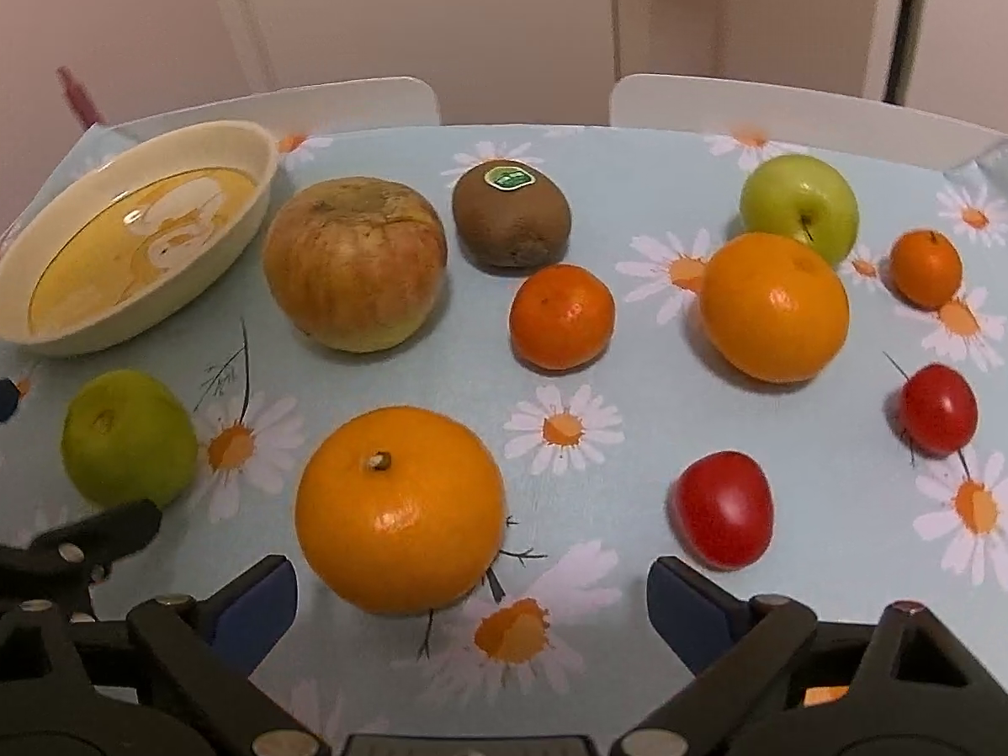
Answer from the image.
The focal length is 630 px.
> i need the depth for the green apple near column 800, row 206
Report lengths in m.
Approximately 0.221 m.
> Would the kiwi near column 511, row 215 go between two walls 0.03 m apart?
nope
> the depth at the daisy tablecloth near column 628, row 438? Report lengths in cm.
21.6 cm, roughly.
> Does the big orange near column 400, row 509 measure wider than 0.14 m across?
nope
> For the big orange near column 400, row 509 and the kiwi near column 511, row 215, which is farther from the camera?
The kiwi is deeper.
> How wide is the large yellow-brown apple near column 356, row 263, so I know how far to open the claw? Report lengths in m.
Probably around 0.070 m.
